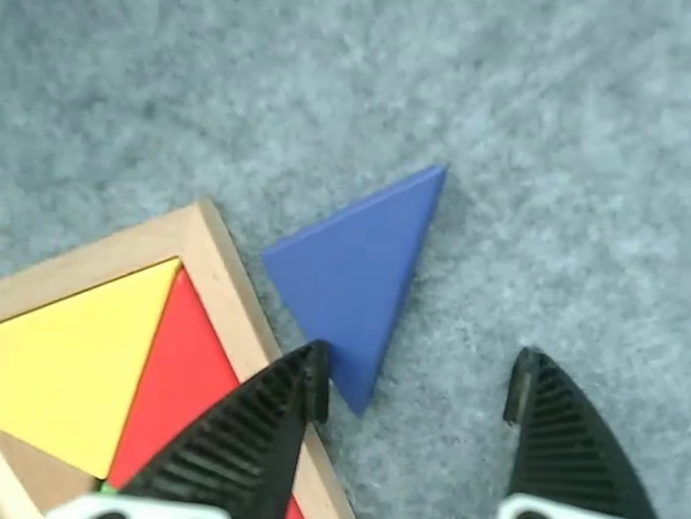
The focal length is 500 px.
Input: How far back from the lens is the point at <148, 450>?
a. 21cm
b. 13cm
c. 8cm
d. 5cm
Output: b
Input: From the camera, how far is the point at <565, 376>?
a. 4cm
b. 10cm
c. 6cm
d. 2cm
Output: b
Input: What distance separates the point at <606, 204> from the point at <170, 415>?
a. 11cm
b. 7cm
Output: a
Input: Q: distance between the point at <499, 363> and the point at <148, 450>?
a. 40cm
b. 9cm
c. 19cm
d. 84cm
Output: b
